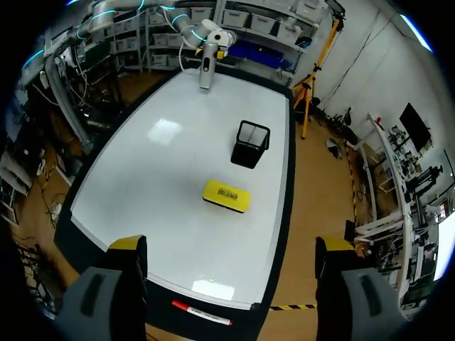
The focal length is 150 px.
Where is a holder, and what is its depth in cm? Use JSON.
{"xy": [249, 145], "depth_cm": 33.9}
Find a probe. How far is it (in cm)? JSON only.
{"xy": [205, 73], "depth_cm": 44.1}
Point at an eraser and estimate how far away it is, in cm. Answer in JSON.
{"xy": [225, 195], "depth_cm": 34.3}
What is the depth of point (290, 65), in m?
1.491
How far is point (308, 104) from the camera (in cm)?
177.7
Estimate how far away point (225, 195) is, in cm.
34.4
